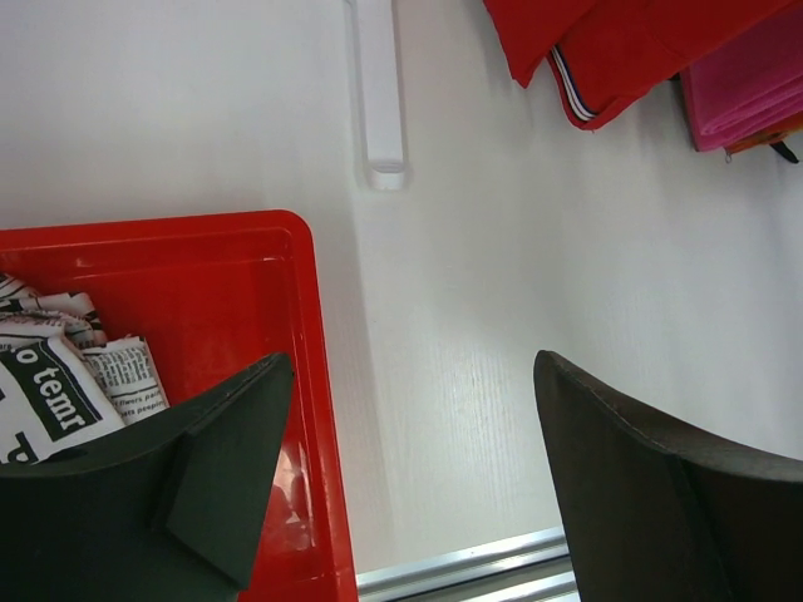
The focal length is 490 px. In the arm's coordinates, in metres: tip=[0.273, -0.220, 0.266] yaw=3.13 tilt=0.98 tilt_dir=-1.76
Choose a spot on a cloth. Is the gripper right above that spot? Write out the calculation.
Cloth: at (609, 49)
Spot straight below the gripper: (337, 351)
Error right in the image ≈ 0.155 m
Error up in the image ≈ 0.191 m
Image right, in the arm's axes = (cos(yaw), sin(yaw)) = (cos(3.13), sin(3.13)) = (-1.000, 0.012)
Image up, in the arm's axes = (-sin(yaw), cos(yaw)) = (-0.012, -1.000)
Move = error right · image right + error up · image up = 0.155 · (-1.000, 0.012) + 0.191 · (-0.012, -1.000) = (-0.157, -0.189) m
New position = tip + move = (0.273, -0.220) + (-0.157, -0.189) = (0.116, -0.409) m
Length of the move = √((-0.157)² + (-0.189)²) = 0.246 m
Lined up (within 0.02 m)? 0.246 ≥ 0.02, so no
